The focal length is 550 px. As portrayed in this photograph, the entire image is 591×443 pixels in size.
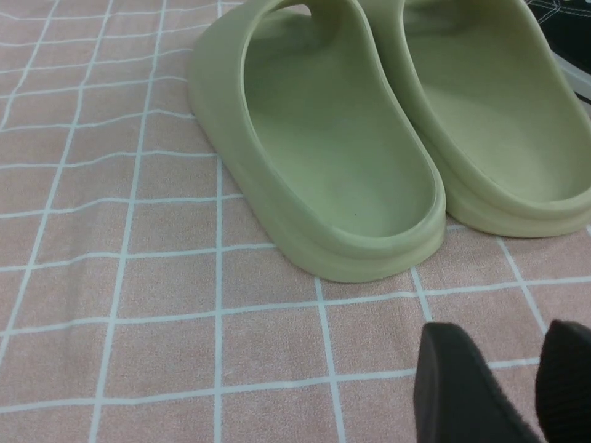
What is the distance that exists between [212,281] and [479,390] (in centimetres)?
19.1

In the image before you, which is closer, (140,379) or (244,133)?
(140,379)

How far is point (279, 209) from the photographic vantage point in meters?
0.269

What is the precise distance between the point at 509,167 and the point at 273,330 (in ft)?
0.507

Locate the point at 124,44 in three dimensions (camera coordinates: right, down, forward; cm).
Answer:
(-13.4, -13.9, 43.7)

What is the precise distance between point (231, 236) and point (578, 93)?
9.51 inches

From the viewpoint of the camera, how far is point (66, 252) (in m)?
0.284

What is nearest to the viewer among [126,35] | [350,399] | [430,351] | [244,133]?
[430,351]

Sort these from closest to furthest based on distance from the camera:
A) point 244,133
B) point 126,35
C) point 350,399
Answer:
point 350,399 → point 244,133 → point 126,35

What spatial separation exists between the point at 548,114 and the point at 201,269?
0.211 meters

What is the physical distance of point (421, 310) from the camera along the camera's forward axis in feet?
0.839

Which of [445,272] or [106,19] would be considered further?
[106,19]

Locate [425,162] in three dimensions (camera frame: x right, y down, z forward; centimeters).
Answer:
(6.6, -3.0, 28.2)

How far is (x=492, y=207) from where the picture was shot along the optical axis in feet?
0.908

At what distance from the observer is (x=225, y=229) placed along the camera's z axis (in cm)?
29.4

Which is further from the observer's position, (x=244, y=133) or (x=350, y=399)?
(x=244, y=133)

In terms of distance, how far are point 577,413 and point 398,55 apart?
0.250 m

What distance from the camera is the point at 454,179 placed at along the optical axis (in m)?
0.285

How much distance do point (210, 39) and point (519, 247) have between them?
0.731 ft

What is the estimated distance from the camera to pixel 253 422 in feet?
0.718

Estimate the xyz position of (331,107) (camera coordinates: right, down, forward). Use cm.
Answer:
(2.2, -6.9, 33.8)

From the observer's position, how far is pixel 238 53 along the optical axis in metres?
0.301

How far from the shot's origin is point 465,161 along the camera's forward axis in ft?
0.915
